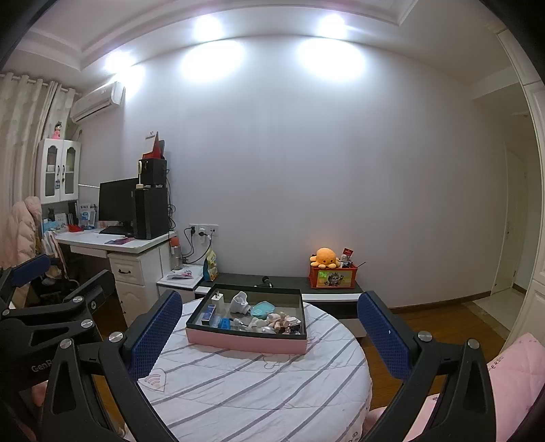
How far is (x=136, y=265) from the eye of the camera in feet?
3.759

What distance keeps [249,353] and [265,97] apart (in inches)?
65.80

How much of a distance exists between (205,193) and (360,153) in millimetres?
1256

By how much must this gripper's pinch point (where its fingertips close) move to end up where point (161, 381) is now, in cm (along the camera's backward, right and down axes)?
(-16.8, -21.0, 25.7)

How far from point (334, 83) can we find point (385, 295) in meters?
1.896

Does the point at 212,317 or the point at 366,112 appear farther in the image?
the point at 366,112

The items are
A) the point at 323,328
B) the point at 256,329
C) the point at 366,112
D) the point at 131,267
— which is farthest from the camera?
the point at 366,112

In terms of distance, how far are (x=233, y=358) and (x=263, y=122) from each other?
1537 mm

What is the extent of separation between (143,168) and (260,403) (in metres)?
1.554

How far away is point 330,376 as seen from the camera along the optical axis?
1.116 ft

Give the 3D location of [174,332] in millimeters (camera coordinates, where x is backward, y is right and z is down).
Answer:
(-463, -242, 259)

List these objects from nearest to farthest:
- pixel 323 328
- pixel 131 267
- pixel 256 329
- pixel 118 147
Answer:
pixel 256 329
pixel 323 328
pixel 131 267
pixel 118 147

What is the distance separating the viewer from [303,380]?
1.108 ft

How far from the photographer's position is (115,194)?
1473 millimetres

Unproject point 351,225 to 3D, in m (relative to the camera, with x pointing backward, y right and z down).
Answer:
(-1.549, 0.652, -0.059)

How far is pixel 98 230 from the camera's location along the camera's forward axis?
158.3cm

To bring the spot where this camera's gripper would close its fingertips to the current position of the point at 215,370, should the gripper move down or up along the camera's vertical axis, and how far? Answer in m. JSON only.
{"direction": "down", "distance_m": 0.249}

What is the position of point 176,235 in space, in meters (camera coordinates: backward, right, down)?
(-1.621, -0.754, 0.016)

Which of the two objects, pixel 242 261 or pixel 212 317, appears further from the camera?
pixel 242 261

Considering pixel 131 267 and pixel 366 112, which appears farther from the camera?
pixel 366 112

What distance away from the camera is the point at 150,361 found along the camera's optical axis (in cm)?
7.2

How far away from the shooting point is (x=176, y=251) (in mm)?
1557

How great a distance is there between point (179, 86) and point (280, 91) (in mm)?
919

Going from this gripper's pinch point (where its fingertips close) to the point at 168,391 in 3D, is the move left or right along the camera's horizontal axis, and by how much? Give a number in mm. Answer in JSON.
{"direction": "left", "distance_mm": 187}

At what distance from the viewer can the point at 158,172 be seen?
1369mm

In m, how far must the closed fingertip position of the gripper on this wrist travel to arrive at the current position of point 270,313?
0.453

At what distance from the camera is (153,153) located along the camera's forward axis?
129.6 centimetres
